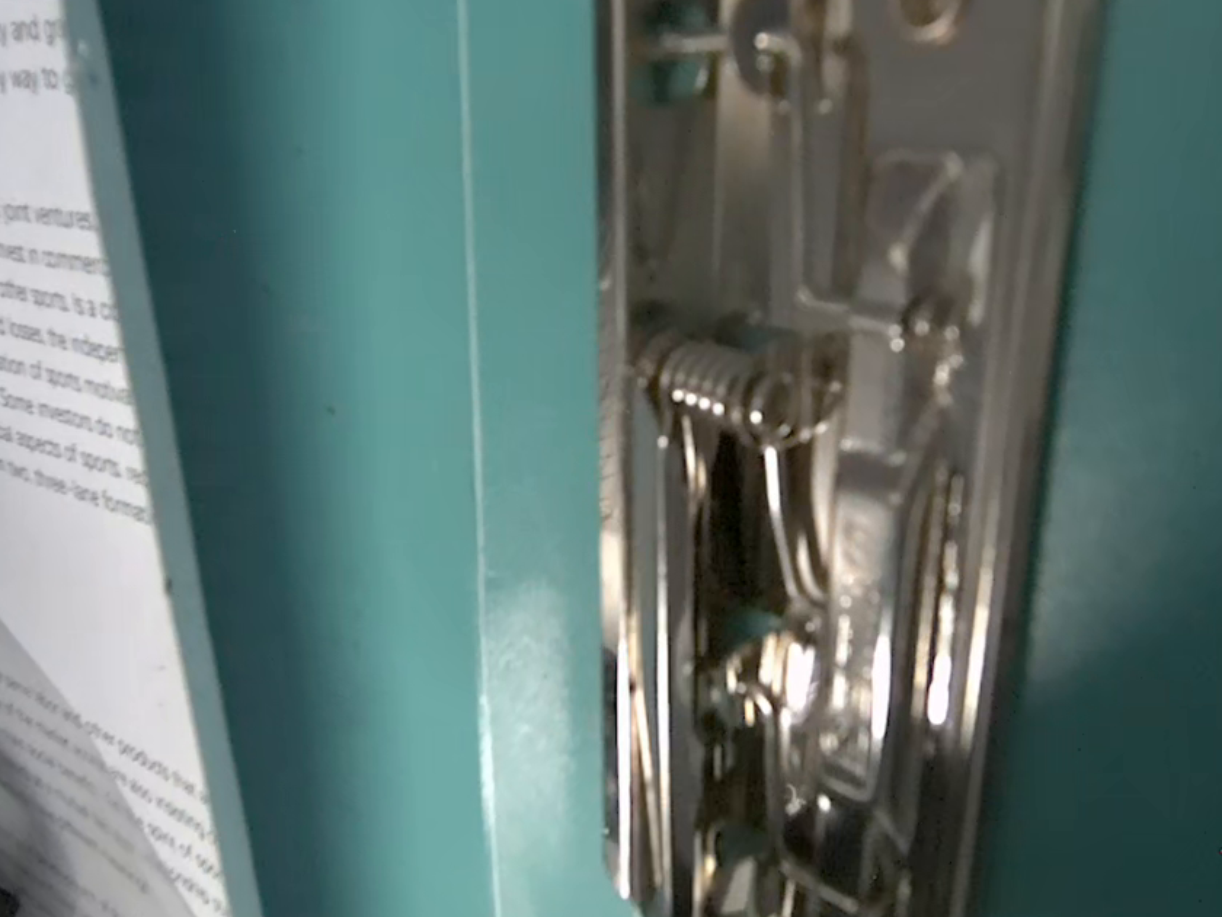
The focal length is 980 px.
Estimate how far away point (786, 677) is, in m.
0.085
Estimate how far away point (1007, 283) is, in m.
0.068
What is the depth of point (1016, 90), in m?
0.065
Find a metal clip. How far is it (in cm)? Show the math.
Location: (851, 456)
Endpoints: (600, 467), (1035, 520)
Apparent size = √((1035 - 600)² + (520 - 467)²) = 438 px
Real size ≈ 3.5 cm
Distance = focal length · real size / apparent size = 980 · 3.5 / 438 = 7.8 cm
